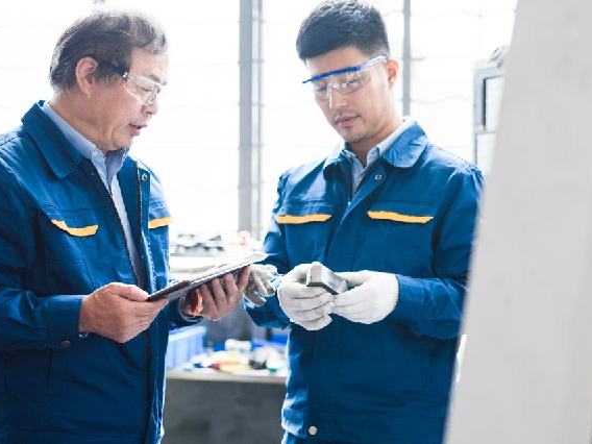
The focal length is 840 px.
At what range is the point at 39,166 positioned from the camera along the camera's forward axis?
1672mm

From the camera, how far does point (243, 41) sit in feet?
16.7

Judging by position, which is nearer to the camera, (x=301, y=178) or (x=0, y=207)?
(x=0, y=207)

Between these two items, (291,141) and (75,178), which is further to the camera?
(291,141)

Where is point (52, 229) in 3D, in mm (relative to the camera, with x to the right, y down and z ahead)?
(-440, 14, 1610)

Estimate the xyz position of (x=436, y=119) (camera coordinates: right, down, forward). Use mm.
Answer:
(809, -593, 4803)

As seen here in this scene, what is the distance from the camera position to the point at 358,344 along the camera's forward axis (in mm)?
1733

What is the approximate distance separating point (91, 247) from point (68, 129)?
0.24 m

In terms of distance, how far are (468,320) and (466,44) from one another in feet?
14.8

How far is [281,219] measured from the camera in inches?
76.6

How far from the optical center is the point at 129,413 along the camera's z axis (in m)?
1.67

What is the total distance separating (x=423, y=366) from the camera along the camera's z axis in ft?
5.65

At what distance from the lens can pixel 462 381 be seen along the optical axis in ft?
1.41

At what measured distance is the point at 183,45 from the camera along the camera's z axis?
210 inches

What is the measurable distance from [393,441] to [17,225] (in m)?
0.82

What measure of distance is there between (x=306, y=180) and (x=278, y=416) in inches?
76.7

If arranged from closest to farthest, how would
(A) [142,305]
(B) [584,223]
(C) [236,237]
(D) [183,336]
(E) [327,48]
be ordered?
(B) [584,223] → (A) [142,305] → (E) [327,48] → (D) [183,336] → (C) [236,237]

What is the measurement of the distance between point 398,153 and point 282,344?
2.57 m

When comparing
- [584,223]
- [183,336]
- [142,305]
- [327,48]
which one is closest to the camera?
[584,223]

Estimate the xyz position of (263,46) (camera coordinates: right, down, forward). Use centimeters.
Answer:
(-19, -105, 512)

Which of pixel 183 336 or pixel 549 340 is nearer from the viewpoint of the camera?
pixel 549 340

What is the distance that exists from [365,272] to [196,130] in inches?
148

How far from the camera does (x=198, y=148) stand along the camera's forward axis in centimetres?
533
